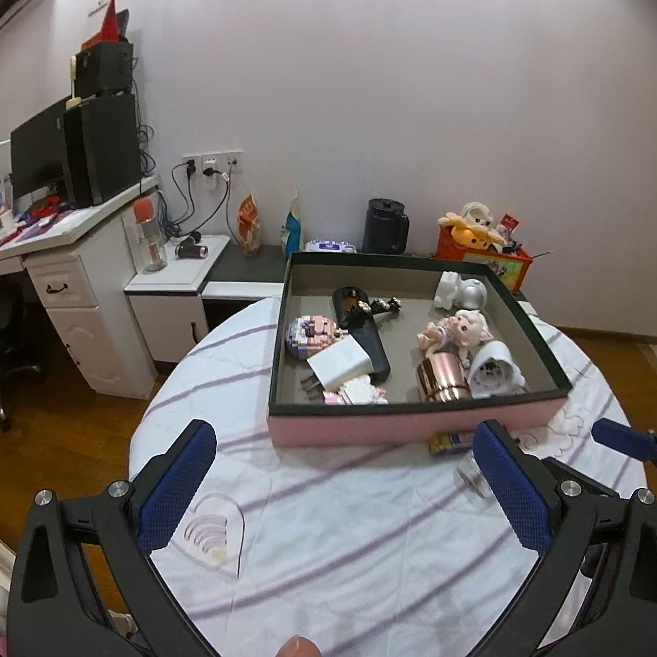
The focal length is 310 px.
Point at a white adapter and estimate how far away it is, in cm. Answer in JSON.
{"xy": [344, 361], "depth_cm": 27.8}
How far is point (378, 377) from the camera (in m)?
0.296
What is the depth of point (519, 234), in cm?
115.1
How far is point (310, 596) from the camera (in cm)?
15.2
